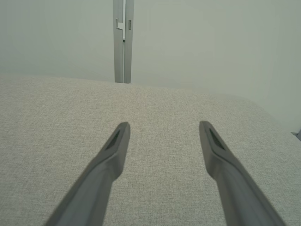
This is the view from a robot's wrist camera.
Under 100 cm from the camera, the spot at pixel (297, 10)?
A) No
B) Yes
B) Yes
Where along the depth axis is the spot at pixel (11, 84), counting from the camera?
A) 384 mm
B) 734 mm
A) 384 mm
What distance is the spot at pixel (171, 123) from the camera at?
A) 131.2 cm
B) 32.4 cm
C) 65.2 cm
B) 32.4 cm
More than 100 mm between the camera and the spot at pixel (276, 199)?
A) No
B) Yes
B) Yes
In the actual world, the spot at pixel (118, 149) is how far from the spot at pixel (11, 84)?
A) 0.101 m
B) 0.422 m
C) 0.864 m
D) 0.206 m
B) 0.422 m
